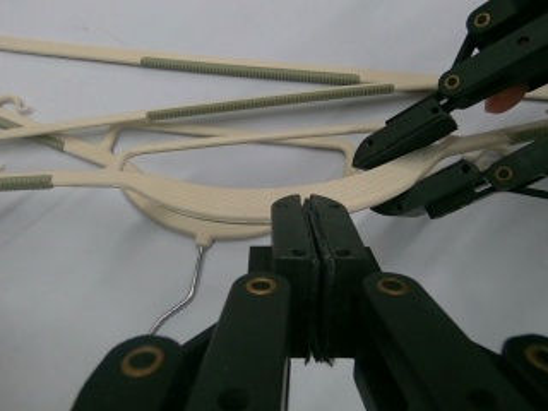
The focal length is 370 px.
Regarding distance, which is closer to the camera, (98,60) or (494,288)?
(494,288)

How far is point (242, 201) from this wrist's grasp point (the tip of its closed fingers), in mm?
22

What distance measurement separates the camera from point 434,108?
0.141 metres

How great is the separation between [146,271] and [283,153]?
10.3 centimetres

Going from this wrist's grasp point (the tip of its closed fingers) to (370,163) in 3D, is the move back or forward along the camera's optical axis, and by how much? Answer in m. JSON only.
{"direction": "forward", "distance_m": 0.045}

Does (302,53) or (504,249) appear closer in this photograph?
(504,249)

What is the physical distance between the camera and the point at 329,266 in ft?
0.244

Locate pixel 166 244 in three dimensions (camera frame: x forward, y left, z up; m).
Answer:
(0.202, 0.059, -0.021)

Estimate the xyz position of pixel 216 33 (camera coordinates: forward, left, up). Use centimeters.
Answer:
(26.8, 4.2, 12.5)

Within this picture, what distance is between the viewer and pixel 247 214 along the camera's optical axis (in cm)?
12.0

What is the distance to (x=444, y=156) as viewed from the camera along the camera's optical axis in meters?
0.154

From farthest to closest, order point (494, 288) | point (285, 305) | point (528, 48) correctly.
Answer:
point (494, 288), point (528, 48), point (285, 305)

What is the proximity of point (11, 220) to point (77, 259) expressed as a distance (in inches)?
2.01

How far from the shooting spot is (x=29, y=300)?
0.628ft

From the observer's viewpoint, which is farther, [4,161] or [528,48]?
[4,161]

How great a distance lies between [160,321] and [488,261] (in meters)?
0.170

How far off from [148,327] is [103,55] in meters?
0.192

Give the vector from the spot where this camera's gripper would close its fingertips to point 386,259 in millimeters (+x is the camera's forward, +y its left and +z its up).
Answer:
(81, -51, -21)

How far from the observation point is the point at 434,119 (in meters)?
0.138

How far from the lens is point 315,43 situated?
0.260 meters

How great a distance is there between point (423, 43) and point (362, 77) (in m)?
0.057

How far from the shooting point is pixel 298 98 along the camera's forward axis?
0.237m

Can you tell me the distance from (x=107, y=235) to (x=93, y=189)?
3.2cm

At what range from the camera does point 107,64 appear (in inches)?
10.22

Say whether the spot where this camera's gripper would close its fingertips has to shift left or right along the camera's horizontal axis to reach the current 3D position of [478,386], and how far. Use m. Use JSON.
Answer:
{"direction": "right", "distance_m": 0.019}

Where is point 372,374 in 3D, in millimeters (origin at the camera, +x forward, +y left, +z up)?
(69, -18, -32)

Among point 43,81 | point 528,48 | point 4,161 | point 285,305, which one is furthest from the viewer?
point 43,81
